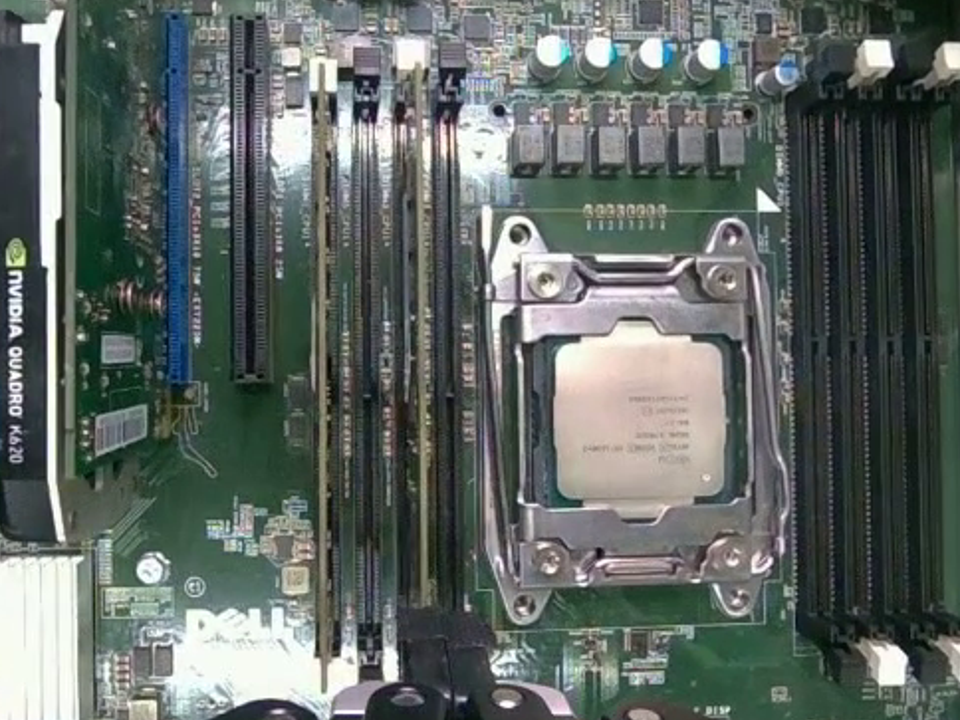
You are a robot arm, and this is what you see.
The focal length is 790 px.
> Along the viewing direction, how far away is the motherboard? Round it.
approximately 0.20 m
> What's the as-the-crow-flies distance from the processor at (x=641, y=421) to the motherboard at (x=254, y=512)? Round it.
approximately 0.10 m
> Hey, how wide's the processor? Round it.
approximately 0.04 m
